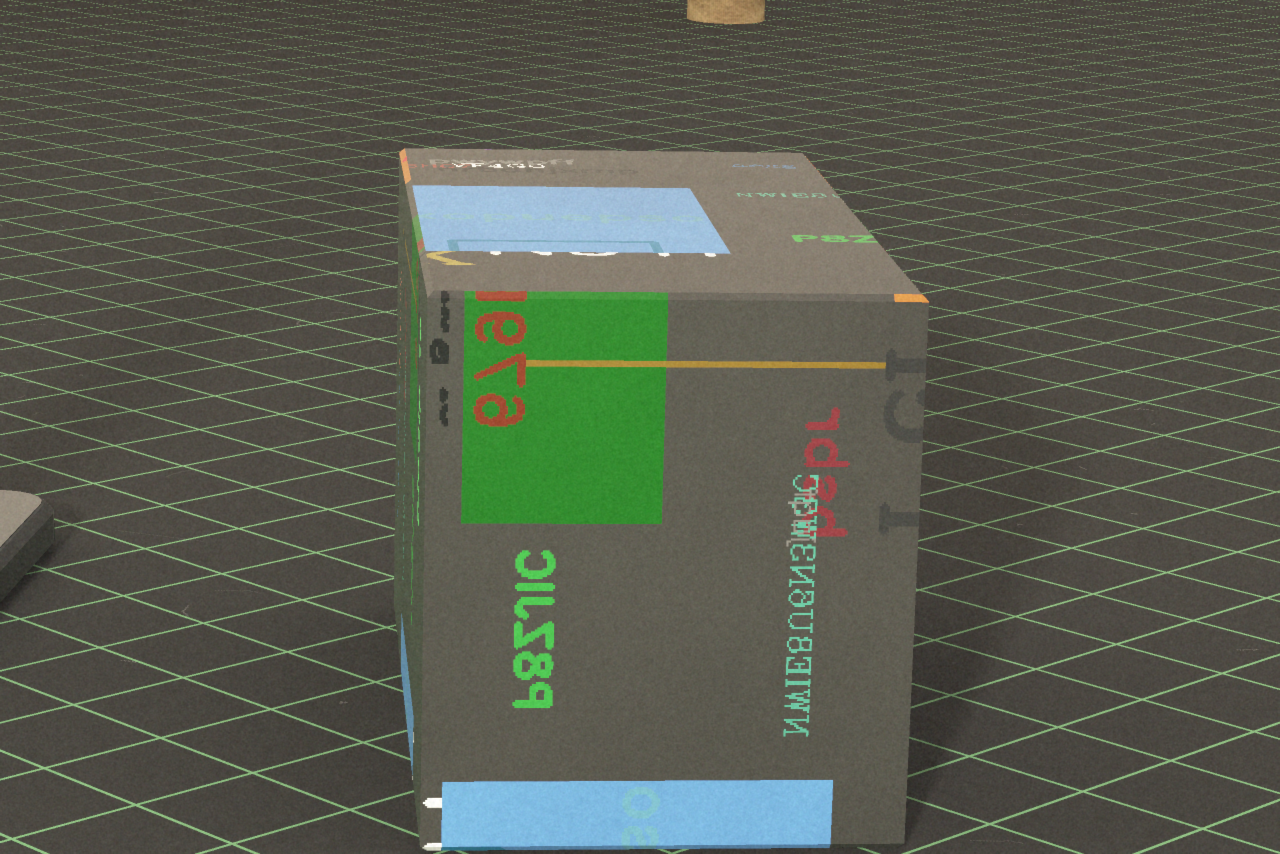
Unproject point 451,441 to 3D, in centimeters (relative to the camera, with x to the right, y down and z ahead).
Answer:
(-2.4, 0.2, 46.7)

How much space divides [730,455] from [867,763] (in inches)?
1.79

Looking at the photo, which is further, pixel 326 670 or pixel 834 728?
pixel 326 670

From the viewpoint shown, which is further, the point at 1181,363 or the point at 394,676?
the point at 1181,363

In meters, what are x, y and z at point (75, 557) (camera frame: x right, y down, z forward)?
(-0.093, 0.022, 0.612)

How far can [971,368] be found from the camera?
77.4cm

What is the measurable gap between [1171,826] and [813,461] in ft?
0.243

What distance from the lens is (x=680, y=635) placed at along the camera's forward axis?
0.475 m

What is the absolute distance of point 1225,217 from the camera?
0.960 m

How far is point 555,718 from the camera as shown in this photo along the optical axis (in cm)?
47.6

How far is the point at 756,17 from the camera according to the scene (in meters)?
1.329

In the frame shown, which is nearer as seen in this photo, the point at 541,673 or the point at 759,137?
the point at 541,673

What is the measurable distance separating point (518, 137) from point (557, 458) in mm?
596

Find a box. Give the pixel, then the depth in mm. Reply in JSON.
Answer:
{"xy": [653, 503], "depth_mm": 471}

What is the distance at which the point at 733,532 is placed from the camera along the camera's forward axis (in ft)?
1.551

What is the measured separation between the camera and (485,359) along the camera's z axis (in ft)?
1.524

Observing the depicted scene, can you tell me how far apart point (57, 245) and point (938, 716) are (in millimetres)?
393

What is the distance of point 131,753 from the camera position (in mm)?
515
